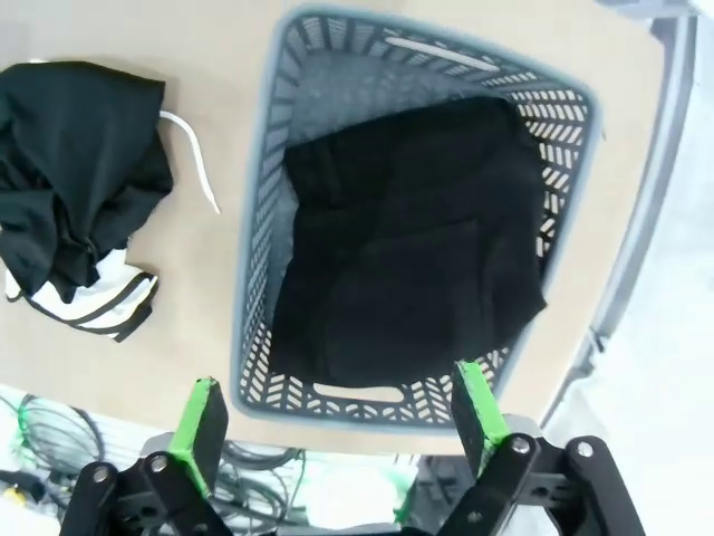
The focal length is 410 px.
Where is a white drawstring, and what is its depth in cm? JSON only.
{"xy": [196, 147], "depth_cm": 33.7}
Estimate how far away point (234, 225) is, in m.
0.373
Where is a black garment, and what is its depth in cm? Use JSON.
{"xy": [413, 276], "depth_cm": 29.7}
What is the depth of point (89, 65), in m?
0.249
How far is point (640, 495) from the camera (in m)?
1.102
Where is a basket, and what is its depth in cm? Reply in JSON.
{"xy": [343, 67], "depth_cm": 31.6}
